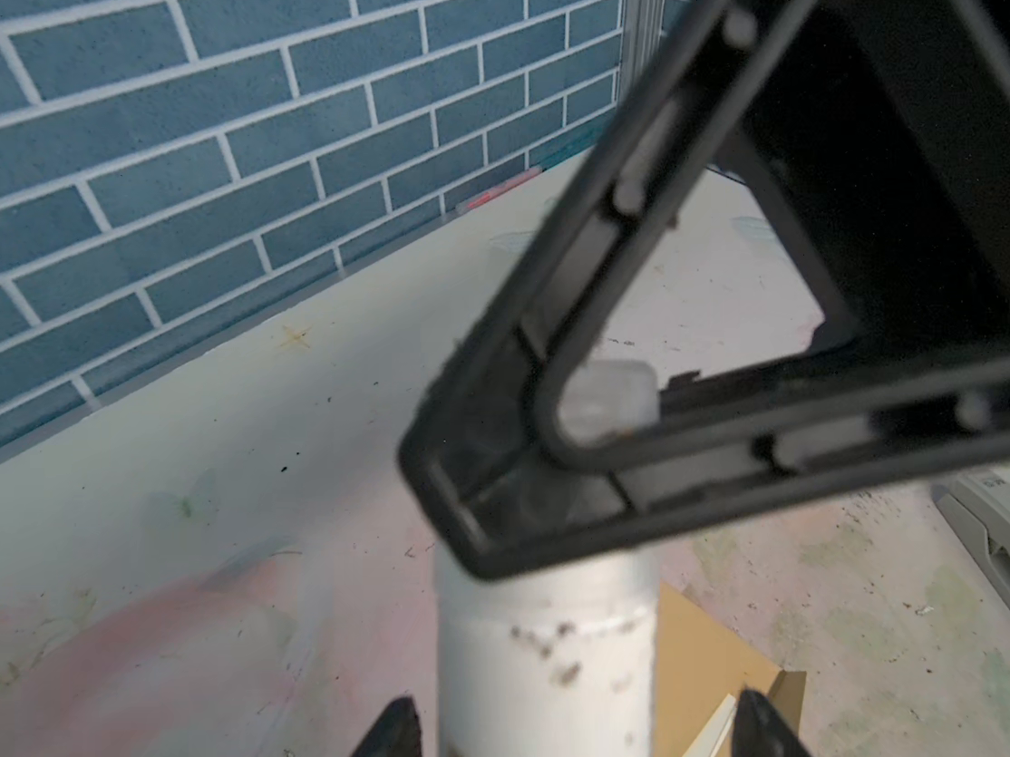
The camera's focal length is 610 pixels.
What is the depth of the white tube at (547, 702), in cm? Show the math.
Physical size ~ 2.6 cm
Edge pixels: (438, 702), (655, 702)
Size in the image = 655 - 438 = 217 px
Depth = focal length * physical size / size in the image = 610 * 2.6 / 217 = 7.3 cm
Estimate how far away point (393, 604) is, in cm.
34.7
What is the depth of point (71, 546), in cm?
36.6
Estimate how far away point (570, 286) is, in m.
0.061
